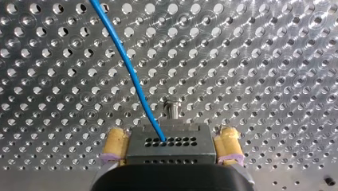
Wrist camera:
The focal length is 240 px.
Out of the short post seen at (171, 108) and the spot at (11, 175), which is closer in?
The short post seen at (171, 108), by the look of it.
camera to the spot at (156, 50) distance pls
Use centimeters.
It's roughly 22.7 cm from the lens.
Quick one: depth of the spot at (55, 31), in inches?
8.5 in, roughly.
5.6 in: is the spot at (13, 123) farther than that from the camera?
yes
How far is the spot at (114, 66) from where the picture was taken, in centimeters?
I'd estimate 23.4 cm.
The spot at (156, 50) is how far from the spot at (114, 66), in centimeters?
roughly 4.4 cm
